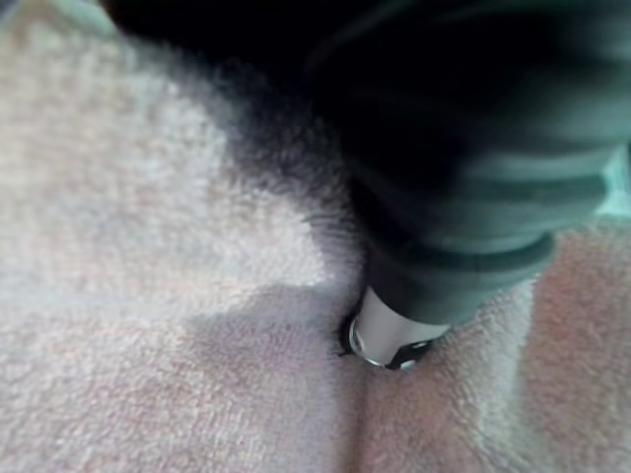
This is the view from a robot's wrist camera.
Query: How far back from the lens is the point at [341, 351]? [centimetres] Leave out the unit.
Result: 10.1
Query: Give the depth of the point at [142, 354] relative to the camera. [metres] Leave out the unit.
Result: 0.090
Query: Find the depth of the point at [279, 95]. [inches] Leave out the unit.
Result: 3.3
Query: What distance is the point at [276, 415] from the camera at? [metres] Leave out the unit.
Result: 0.093
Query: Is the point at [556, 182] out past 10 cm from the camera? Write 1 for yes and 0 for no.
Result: 0
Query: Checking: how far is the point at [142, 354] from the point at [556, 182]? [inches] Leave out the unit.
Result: 4.6
